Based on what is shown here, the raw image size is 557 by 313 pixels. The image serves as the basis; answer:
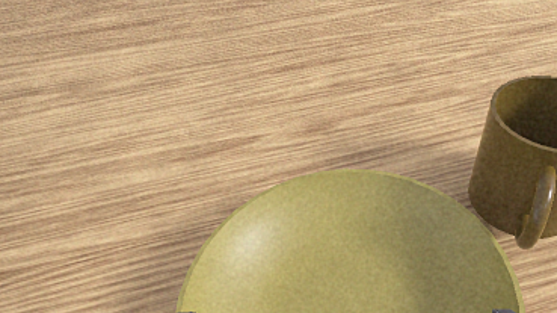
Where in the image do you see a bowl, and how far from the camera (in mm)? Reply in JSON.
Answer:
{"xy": [347, 294], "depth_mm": 253}

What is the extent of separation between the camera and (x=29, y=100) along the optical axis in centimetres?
49.7

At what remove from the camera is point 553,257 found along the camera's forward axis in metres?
0.247

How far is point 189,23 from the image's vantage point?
593 mm

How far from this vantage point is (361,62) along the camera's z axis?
1.520 feet

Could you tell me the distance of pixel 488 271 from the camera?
0.719ft

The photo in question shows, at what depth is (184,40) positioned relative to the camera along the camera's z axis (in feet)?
1.832

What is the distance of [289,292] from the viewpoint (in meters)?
0.262

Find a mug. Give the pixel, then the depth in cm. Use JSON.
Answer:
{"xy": [523, 161], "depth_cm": 22.7}
